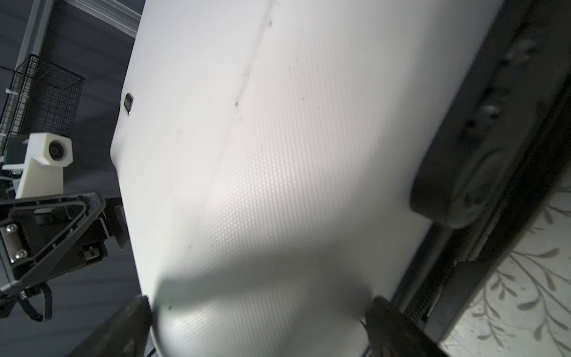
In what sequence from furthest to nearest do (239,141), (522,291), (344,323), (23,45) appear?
(23,45), (522,291), (344,323), (239,141)

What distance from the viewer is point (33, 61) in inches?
18.41

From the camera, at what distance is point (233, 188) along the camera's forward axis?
0.071 meters

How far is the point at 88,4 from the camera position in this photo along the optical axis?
21.43 inches

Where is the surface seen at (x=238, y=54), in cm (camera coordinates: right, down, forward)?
(-1.5, -3.5, 7.0)

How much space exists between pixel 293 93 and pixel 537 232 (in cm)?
20.9

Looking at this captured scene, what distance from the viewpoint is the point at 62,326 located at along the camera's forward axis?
532 millimetres

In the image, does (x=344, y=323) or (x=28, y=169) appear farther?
(x=28, y=169)

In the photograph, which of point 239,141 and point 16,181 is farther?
point 16,181

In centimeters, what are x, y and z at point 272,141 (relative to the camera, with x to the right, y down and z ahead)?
(-0.4, -1.0, 6.5)

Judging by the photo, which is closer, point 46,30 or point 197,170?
point 197,170

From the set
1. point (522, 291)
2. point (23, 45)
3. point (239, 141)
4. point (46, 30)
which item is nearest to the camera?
point (239, 141)

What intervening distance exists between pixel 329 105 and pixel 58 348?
0.850 meters

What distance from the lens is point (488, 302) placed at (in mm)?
187

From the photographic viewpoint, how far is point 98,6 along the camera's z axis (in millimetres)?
558

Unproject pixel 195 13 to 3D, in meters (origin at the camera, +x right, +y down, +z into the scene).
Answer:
(-0.041, -0.069, 0.100)

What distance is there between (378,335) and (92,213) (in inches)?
8.28

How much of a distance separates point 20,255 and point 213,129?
0.696 ft

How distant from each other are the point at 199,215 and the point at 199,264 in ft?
0.055

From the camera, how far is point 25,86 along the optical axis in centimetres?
45.5

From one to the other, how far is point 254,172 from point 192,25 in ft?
0.255

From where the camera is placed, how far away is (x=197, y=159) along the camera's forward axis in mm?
80

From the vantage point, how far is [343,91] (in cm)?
6.1
